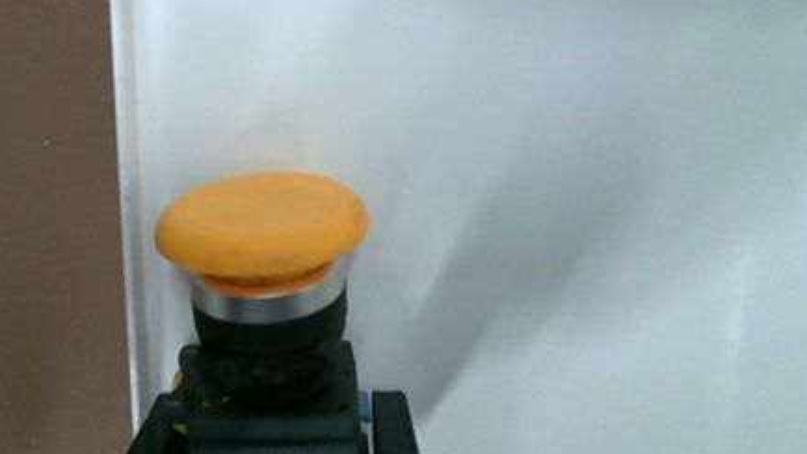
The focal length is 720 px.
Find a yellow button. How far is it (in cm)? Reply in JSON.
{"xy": [255, 227], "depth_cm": 12.5}
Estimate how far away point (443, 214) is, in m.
0.175
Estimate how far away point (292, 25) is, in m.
0.165
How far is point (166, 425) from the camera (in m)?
0.143
